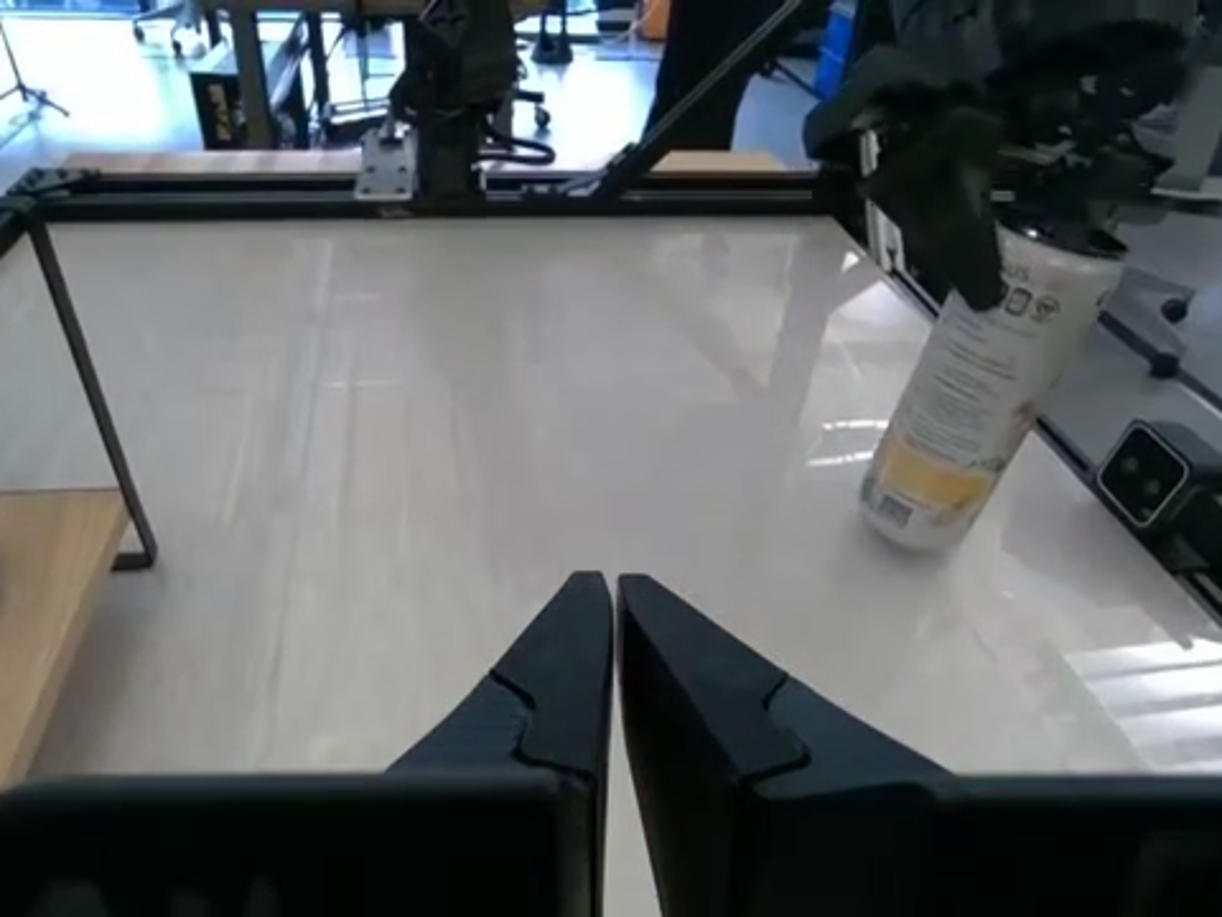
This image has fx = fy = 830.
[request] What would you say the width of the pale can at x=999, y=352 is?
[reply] 2.3 inches
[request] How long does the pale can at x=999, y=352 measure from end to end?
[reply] 6.8 inches
